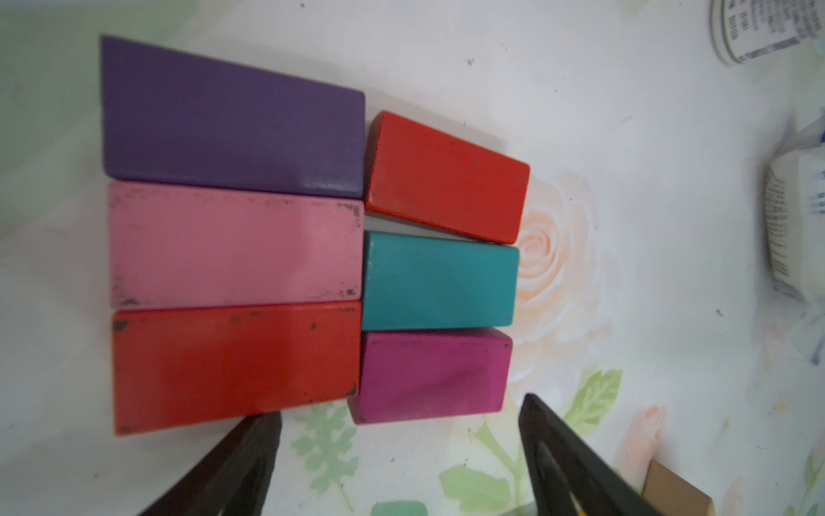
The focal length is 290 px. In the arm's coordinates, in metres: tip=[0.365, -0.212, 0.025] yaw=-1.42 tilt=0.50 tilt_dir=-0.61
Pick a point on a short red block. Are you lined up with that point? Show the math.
Short red block: at (446, 179)
Spot straight below the gripper: (400, 407)
Offset right in the image ≈ 0.018 m
Offset up in the image ≈ 0.072 m
Image right, in the arm's axes = (cos(yaw), sin(yaw)) = (cos(-1.42), sin(-1.42)) = (0.150, -0.989)
Image up, in the arm's axes = (-sin(yaw), cos(yaw)) = (0.989, 0.150)
Move = offset right · image right + offset up · image up = 0.018 · (0.150, -0.989) + 0.072 · (0.989, 0.150) = (0.074, -0.007) m
Goal = tip + move = (0.365, -0.212) + (0.074, -0.007) = (0.439, -0.219) m
Distance to move = √(0.074² + (-0.007)²) = 0.074 m
Lined up (within 0.02 m)? 0.074 ≥ 0.02, so no
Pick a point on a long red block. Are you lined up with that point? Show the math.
Long red block: at (232, 361)
Spot straight below the gripper: (400, 407)
Offset right in the image ≈ -0.048 m
Offset up in the image ≈ 0.025 m
Image right, in the arm's axes = (cos(yaw), sin(yaw)) = (cos(-1.42), sin(-1.42)) = (0.150, -0.989)
Image up, in the arm's axes = (-sin(yaw), cos(yaw)) = (0.989, 0.150)
Move = offset right · image right + offset up · image up = -0.048 · (0.150, -0.989) + 0.025 · (0.989, 0.150) = (0.018, 0.051) m
Goal = tip + move = (0.365, -0.212) + (0.018, 0.051) = (0.383, -0.161) m
Distance to move = √(0.018² + 0.051²) = 0.054 m
Lined up (within 0.02 m)? 0.054 ≥ 0.02, so no
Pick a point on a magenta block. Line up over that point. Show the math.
Magenta block: at (431, 377)
Spot straight below the gripper: (400, 407)
Offset right in the image ≈ 0.012 m
Offset up in the image ≈ 0.007 m
Image right, in the arm's axes = (cos(yaw), sin(yaw)) = (cos(-1.42), sin(-1.42)) = (0.150, -0.989)
Image up, in the arm's axes = (-sin(yaw), cos(yaw)) = (0.989, 0.150)
Move = offset right · image right + offset up · image up = 0.012 · (0.150, -0.989) + 0.007 · (0.989, 0.150) = (0.009, -0.011) m
Goal = tip + move = (0.365, -0.212) + (0.009, -0.011) = (0.374, -0.223) m
Distance to move = √(0.009² + (-0.011)²) = 0.014 m
Lined up already (within 0.02 m)? 0.014 < 0.02, so yes
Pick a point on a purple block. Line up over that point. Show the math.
Purple block: at (232, 121)
Spot straight below the gripper: (400, 407)
Offset right in the image ≈ -0.044 m
Offset up in the image ≈ 0.083 m
Image right, in the arm's axes = (cos(yaw), sin(yaw)) = (cos(-1.42), sin(-1.42)) = (0.150, -0.989)
Image up, in the arm's axes = (-sin(yaw), cos(yaw)) = (0.989, 0.150)
Move = offset right · image right + offset up · image up = -0.044 · (0.150, -0.989) + 0.083 · (0.989, 0.150) = (0.075, 0.056) m
Goal = tip + move = (0.365, -0.212) + (0.075, 0.056) = (0.440, -0.156) m
Distance to move = √(0.075² + 0.056²) = 0.094 m
Lined up already (within 0.02 m)? 0.094 ≥ 0.02, so no
